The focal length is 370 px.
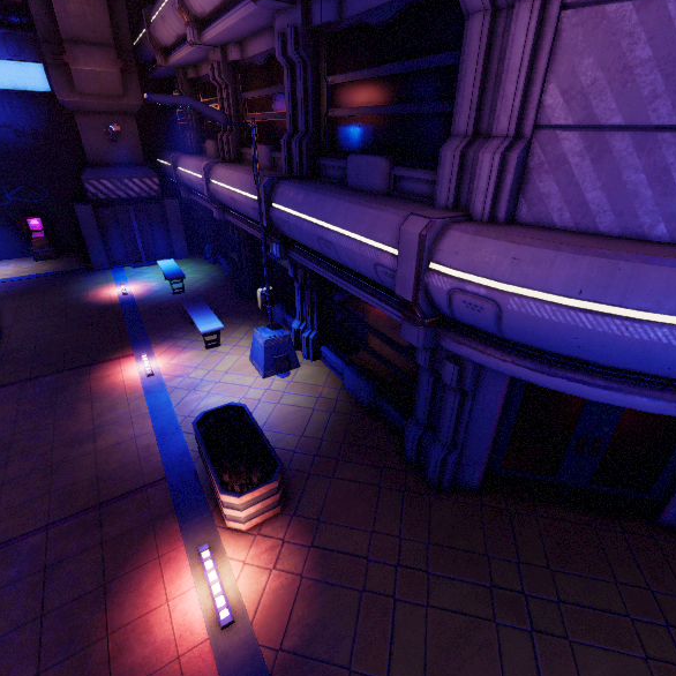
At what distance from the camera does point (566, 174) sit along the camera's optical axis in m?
3.85

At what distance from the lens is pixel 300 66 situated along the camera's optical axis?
7.18 meters

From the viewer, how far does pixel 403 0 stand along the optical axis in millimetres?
5113

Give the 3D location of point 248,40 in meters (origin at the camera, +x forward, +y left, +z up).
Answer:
(9.43, 2.27, 7.62)

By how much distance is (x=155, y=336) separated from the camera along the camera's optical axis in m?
11.5

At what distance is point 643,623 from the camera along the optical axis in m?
4.79

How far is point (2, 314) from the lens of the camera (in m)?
12.8

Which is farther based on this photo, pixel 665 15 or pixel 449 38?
pixel 449 38

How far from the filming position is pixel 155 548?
5747 millimetres

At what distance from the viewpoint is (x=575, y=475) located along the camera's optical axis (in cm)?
602

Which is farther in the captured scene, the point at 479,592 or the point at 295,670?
the point at 479,592

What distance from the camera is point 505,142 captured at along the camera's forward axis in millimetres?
3985

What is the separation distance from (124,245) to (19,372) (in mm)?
8853

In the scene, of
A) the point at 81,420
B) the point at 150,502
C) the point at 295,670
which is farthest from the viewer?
the point at 81,420

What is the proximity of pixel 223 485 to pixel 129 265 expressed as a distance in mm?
14912

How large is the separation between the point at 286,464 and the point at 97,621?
3310 mm

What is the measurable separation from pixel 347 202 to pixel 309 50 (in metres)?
3.57

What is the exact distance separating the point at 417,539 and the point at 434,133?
6.22 meters

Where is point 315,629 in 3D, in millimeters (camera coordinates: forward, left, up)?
(4801, 277, -3732)

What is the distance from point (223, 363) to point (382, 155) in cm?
672

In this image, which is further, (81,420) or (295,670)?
(81,420)

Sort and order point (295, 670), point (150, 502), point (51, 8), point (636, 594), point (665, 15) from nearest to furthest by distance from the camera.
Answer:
point (665, 15) → point (295, 670) → point (636, 594) → point (150, 502) → point (51, 8)

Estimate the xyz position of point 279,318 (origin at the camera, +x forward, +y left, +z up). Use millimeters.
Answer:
(12147, 1882, 624)
